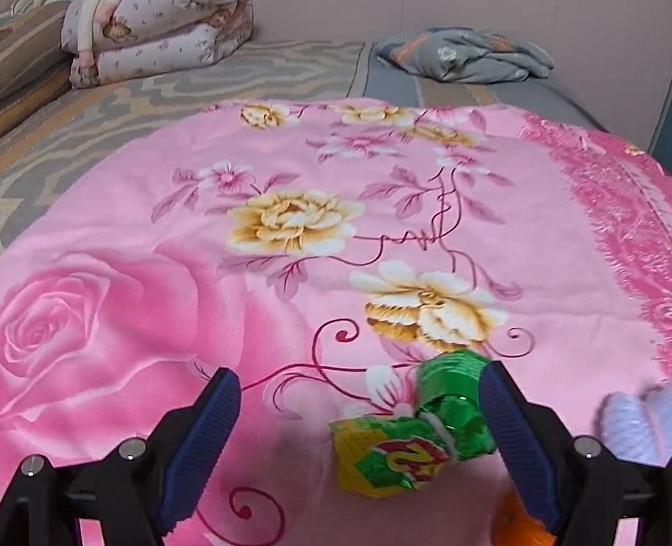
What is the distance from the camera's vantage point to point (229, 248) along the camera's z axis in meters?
0.286

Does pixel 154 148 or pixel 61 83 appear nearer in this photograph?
pixel 154 148

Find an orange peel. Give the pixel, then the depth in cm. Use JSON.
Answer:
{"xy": [522, 538], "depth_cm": 12.2}

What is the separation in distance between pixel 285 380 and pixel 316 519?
0.265 ft

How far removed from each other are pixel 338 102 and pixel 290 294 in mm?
501

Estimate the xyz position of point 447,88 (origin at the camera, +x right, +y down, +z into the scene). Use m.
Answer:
(0.262, -0.441, 0.804)

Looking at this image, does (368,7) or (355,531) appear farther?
(368,7)

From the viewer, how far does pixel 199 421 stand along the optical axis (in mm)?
84

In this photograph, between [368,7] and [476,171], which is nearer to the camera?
[476,171]

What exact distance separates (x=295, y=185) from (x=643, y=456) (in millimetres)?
357

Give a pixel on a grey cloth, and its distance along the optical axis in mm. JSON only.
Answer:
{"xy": [463, 50], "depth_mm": 803}

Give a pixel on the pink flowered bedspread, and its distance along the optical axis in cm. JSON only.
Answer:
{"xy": [123, 321], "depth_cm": 21.9}

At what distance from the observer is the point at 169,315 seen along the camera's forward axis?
9.02 inches

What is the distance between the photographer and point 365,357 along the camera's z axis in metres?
0.217

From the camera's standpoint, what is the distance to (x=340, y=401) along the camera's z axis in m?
0.200

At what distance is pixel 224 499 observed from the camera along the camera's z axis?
158 mm

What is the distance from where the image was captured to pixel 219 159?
40.1 centimetres

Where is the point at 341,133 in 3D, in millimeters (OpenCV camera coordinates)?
(6, -177, 462)

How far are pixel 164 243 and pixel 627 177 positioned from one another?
0.563 m

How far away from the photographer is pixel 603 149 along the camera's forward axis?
1.772 ft
